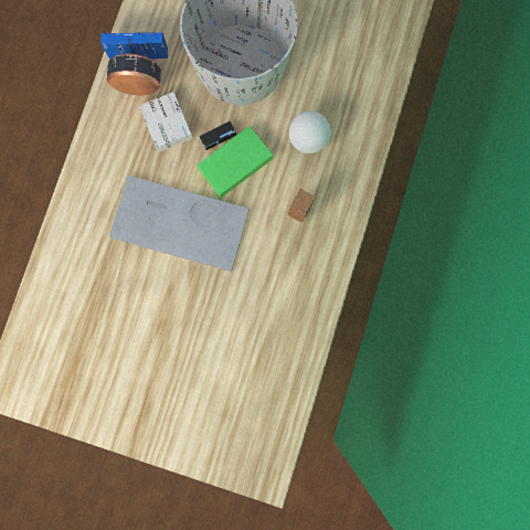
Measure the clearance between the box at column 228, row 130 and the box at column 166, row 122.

12 mm

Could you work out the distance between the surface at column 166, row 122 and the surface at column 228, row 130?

102 mm

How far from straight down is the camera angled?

7 degrees

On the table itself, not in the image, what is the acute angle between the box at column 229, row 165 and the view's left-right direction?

38 degrees

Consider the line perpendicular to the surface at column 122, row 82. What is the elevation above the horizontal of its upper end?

0 degrees

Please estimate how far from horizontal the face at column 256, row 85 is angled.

84 degrees

